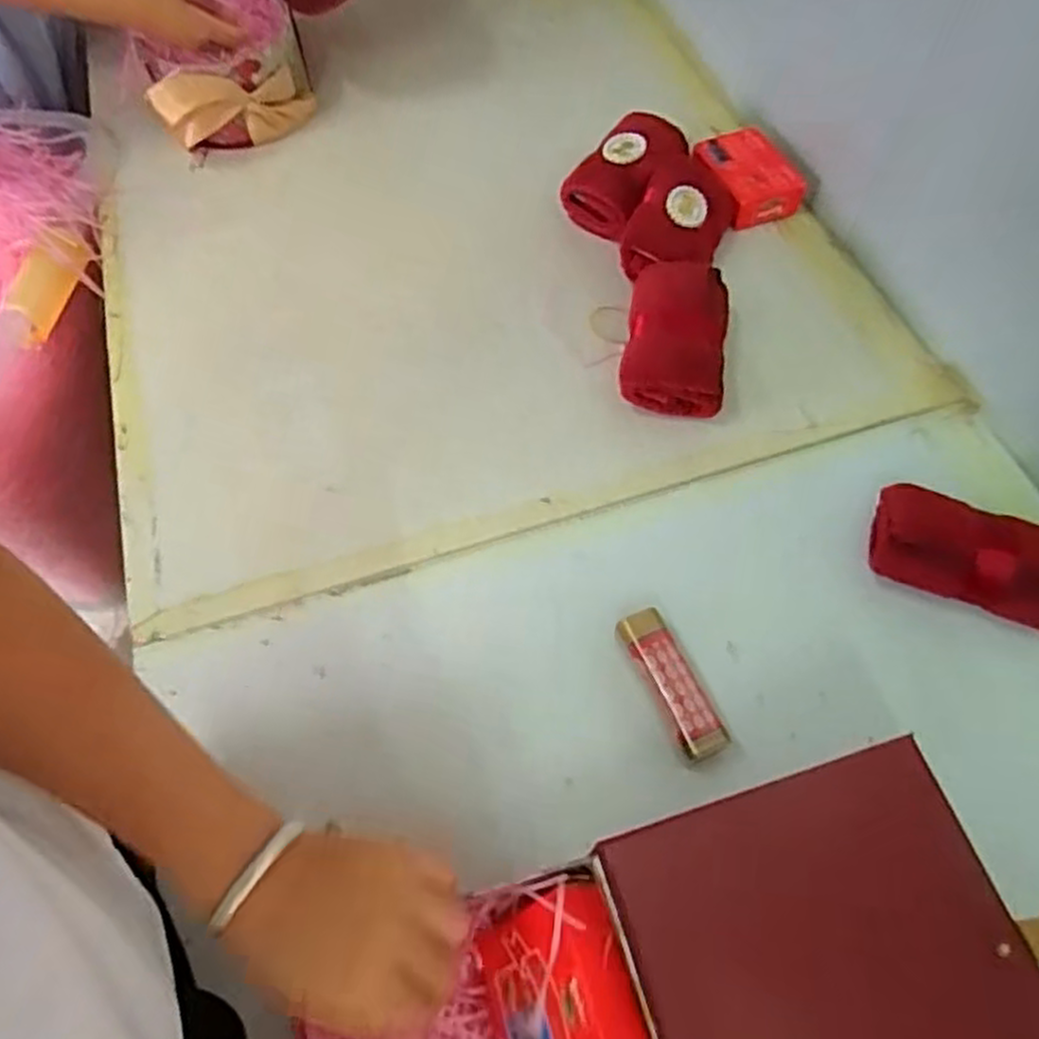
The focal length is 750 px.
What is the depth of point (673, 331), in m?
0.624
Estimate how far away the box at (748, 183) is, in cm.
75.5
